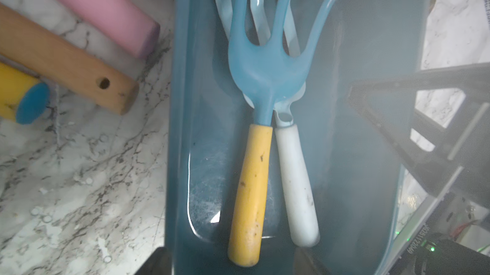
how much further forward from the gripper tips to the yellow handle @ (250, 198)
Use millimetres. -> 53
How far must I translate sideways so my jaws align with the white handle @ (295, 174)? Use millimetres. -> right: 51
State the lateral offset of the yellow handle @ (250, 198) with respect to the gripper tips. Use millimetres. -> right: 15
